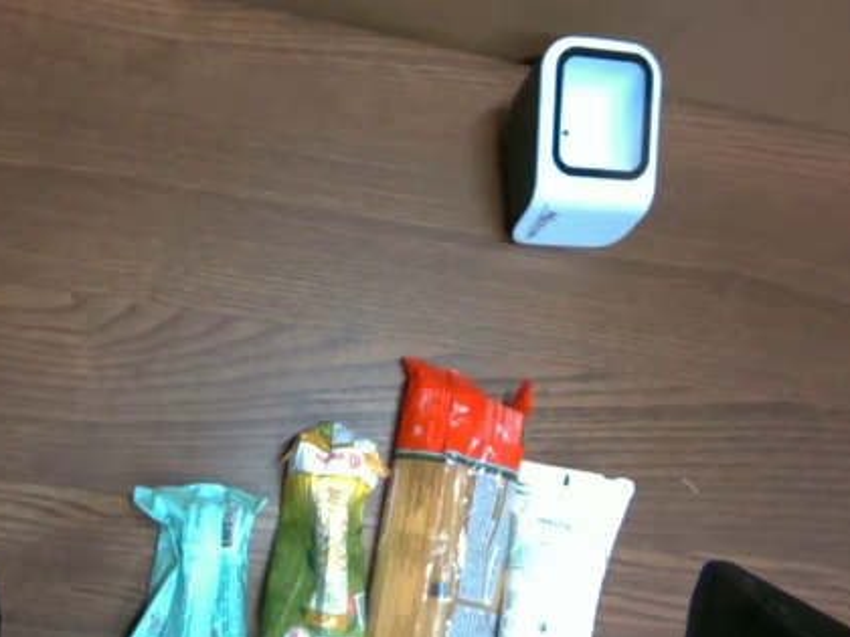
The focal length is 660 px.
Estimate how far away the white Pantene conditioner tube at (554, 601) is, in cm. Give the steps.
Real span ≈ 5.8 cm
Edges: (506, 593), (596, 609)
Span in pixels = √((596 − 506)² + (609 − 593)²) = 91 px
Distance from the camera = focal length × real span / span in pixels = 660 × 5.8 / 91 = 42.1 cm
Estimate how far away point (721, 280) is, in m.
0.521
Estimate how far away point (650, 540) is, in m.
0.453
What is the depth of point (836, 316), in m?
0.533
